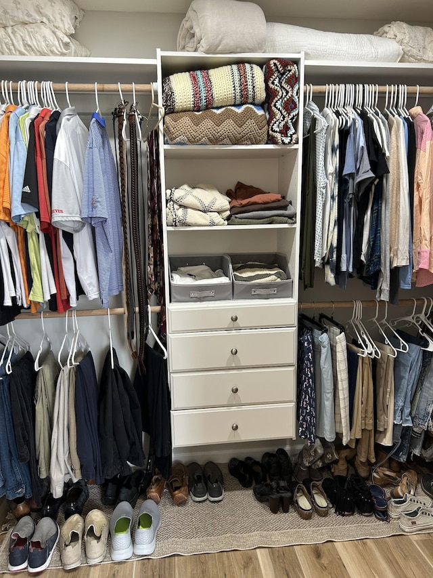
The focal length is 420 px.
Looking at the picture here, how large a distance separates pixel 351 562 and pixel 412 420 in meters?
0.75

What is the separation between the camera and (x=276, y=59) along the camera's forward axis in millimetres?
1832

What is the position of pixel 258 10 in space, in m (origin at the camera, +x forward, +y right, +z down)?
(1.80, 0.18, -1.19)

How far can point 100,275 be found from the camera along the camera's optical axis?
5.90 ft

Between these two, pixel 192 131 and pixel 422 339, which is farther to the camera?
pixel 422 339

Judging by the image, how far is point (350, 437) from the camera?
2.14 meters

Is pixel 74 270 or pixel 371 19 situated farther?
pixel 371 19

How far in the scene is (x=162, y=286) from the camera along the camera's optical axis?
2.02m

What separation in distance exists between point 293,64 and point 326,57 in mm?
221

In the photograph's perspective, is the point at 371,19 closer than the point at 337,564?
No

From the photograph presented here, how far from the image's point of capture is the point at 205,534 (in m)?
1.96

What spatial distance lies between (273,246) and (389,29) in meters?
1.17

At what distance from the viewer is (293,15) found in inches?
84.5

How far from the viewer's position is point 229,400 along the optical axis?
2.06m

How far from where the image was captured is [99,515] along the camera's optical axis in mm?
1981

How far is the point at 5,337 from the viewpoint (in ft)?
7.15

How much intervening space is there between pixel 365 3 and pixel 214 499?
2.55 metres

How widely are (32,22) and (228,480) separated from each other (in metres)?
2.42

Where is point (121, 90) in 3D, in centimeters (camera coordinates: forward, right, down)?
(181, -41, -85)

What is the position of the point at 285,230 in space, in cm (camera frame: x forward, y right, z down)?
(217, 35, -30)

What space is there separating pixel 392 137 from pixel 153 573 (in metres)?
2.15
